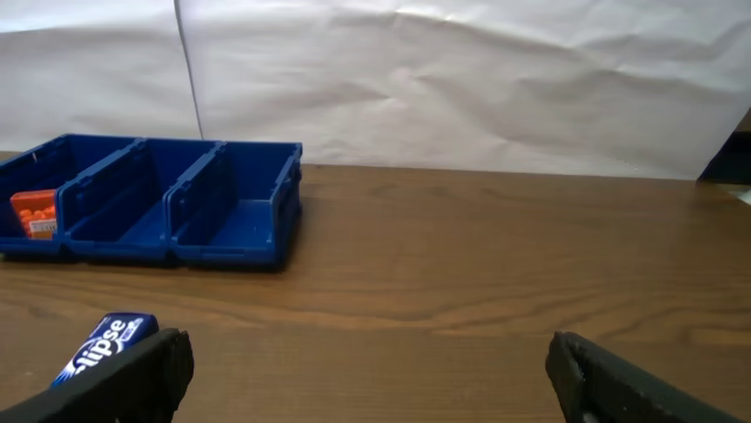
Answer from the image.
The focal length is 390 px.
(1) does the blue pack at (x=123, y=328) fall within 0.2 meters of gripper tips
Return a boolean.
Solution: false
(2) How big is the sideways gap from the hand to the orange box at (x=32, y=203), and which way? No need to be exact. Answer in a sentence.
Solution: The horizontal offset in the image from the tool tip to the orange box at (x=32, y=203) is 0.34 meters to the left.
(3) What is the depth gap between the gripper fingertips and the orange box at (x=32, y=203), along the approach direction only? No need to be exact. Answer in a sentence.
Solution: Along the gripper's pointing direction, the orange box at (x=32, y=203) lies ahead of the fingertips by 0.25 meters.
